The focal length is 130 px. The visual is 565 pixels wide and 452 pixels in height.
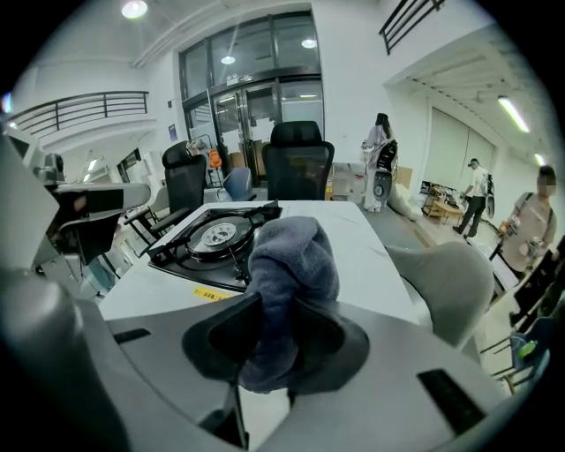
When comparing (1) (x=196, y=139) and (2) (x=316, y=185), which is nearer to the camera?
(2) (x=316, y=185)

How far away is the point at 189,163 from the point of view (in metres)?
0.781

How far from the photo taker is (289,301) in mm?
90

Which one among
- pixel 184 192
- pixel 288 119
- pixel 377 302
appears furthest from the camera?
pixel 288 119

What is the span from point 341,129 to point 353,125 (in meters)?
0.256

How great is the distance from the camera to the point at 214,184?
360.1 centimetres

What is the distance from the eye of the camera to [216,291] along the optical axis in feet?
0.475

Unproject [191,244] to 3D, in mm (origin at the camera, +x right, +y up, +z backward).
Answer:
(-162, -27, -220)

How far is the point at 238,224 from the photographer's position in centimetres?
25.9

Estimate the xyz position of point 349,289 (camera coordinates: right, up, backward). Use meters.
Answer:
(0.123, -0.105, -0.209)

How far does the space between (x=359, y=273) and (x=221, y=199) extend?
3378 mm

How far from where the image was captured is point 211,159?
2740mm

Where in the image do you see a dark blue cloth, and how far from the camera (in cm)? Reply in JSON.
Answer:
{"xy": [291, 290], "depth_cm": 9.1}

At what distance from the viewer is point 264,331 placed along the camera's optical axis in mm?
89

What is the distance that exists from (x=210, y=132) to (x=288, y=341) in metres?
4.064

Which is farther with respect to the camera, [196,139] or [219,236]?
[196,139]

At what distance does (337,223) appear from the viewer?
1.258ft

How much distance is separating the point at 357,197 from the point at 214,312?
271.4cm
